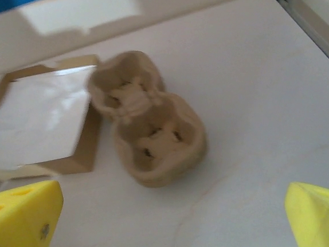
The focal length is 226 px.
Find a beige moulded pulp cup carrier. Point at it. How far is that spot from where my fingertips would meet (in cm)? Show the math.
Where the fingertips would meet: at (173, 193), depth ≈ 9.4 cm
Beige moulded pulp cup carrier: at (148, 124), depth ≈ 30.5 cm
Ahead = object depth - fingertip depth = 30.5 - 9.4 = 21.1 cm
Right of the fingertips ≈ -3.0 cm
Down from the fingertips ≈ -1.8 cm
Distance = sqrt(ahead^2 + right^2 + down^2) = sqrt(21.1^2 + (-3.0)^2 + (-1.8)^2) = 21.4 cm
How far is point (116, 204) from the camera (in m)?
0.308
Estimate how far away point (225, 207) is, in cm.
27.4
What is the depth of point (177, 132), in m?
0.302
